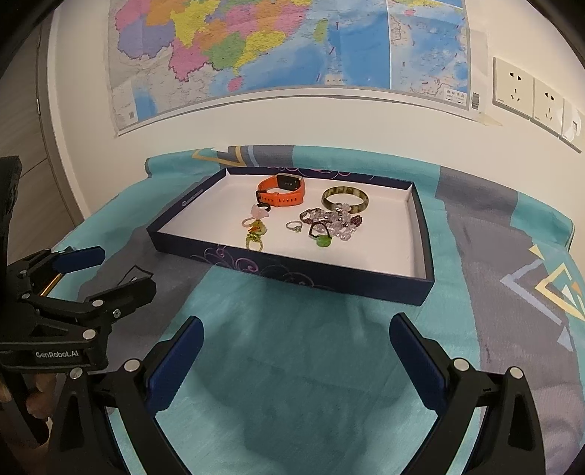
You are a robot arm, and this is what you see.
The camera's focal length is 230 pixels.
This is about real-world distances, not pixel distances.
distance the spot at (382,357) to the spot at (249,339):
9.7cm.
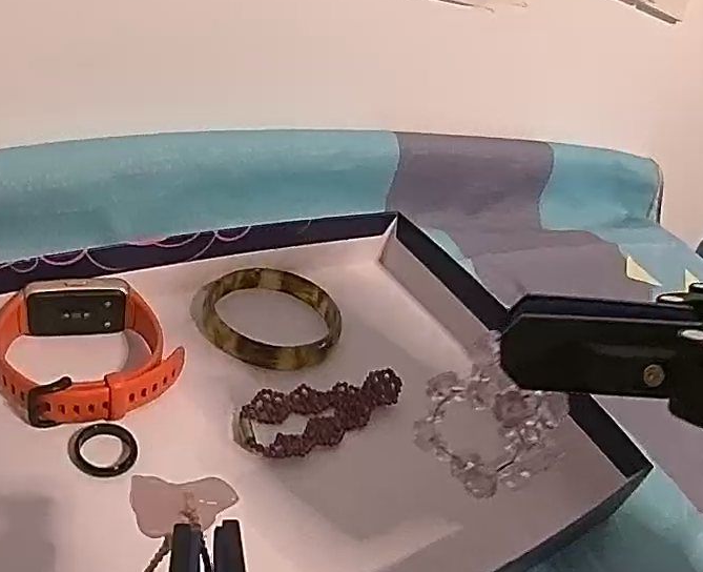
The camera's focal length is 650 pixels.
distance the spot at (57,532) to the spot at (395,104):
33.4cm.
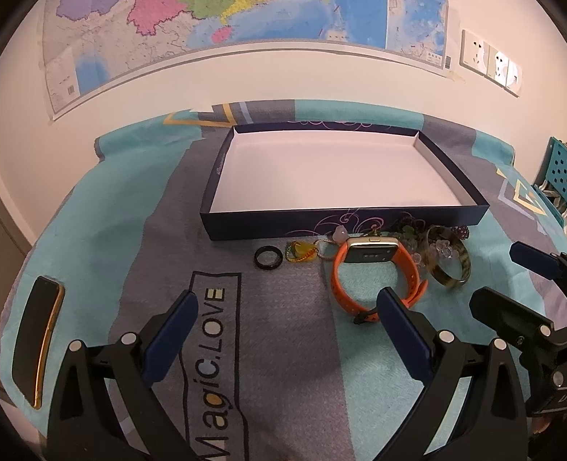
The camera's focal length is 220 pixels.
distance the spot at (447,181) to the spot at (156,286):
35.3cm.
